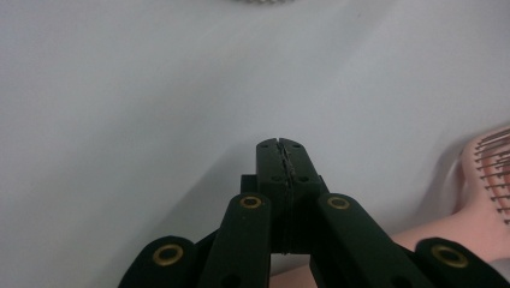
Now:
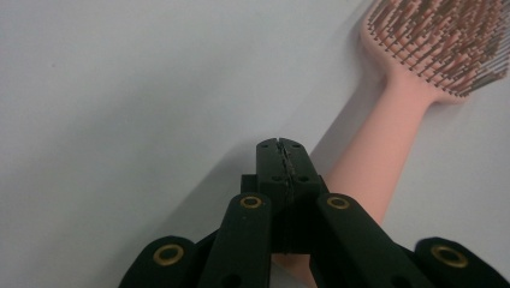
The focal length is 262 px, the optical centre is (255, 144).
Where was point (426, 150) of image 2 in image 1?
out of view
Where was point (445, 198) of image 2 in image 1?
out of view
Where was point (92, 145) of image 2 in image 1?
out of view
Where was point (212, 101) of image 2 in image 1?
out of view
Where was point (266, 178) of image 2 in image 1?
on the gripper
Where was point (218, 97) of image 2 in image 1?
out of view
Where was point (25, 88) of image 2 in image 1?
out of view
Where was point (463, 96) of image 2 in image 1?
out of view
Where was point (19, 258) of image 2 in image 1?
out of view
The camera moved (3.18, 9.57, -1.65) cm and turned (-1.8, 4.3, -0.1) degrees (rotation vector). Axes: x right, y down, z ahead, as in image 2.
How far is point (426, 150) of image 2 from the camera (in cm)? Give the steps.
In image 1: out of view, so can't triangulate
Estimated depth: about 13.7 cm
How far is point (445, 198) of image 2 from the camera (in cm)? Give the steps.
In image 1: out of view, so can't triangulate
Estimated depth: about 12.9 cm
